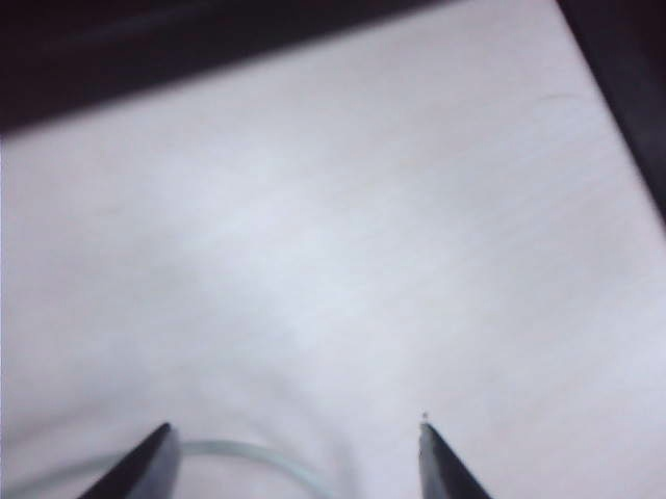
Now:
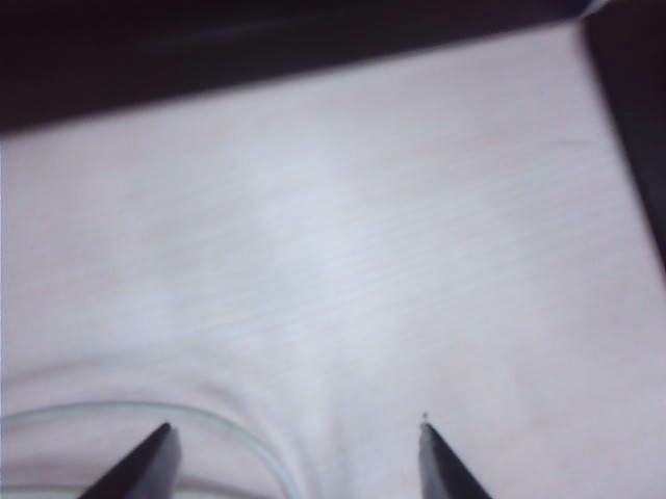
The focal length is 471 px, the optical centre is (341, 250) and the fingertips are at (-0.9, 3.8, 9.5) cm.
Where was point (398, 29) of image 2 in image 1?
out of view
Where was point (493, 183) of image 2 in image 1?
[485, 152]
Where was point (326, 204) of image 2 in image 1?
[315, 197]
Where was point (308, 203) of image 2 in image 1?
[297, 198]
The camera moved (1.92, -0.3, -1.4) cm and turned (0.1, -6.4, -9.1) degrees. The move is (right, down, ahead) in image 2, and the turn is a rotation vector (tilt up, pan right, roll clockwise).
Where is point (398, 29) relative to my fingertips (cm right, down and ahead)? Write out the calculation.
In image 1: out of view, so can't triangulate
Depth by eye ≈ 16.3 cm
Right of the camera = (x - centre x) × depth / focal length = (398 - 341) × 16.3 / 471 = 2.0 cm
Down from the camera = (y - centre y) × depth / focal length = (29 - 250) × 16.3 / 471 = -7.6 cm
From the fingertips = (right, down, depth) - fingertips = (2.0, -7.6, 16.3) - (-0.9, 3.8, 9.5) = (2.9, -11.4, 6.8) cm
Would closing now pinch that exact spot? no
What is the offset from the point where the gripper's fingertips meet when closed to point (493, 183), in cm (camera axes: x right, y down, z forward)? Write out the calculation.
In image 1: (485, 152)
Lens distortion: small
Corrected for the turn = (485, 152) rotated by (-0.1, 6.4, 9.1) degrees = (559, 178)
Disparity in x = 559 - 493 = 66 px
Pixels from centre = 559 - 341 = 218 px
Depth = (focal length × move right - pixels from centre × move ahead) / disparity = (471 × 1.92 - 218 × (-1.4)) / 66 = (904.32 - (-305.2)) / 66 = 1209.52 / 66 = 18.3 cm
Right of the camera = (x - centre x) × depth / focal length = (493 - 341) × 18.3 / 471 = 5.9 cm
Down from the camera = (y - centre y) × depth / focal length = (183 - 250) × 18.3 / 471 = -2.6 cm
From the fingertips = (right, down, depth) - fingertips = (5.9, -2.6, 18.3) - (-0.9, 3.8, 9.5) = (6.8, -6.4, 8.8) cm
Would closing now pinch that exact spot? no
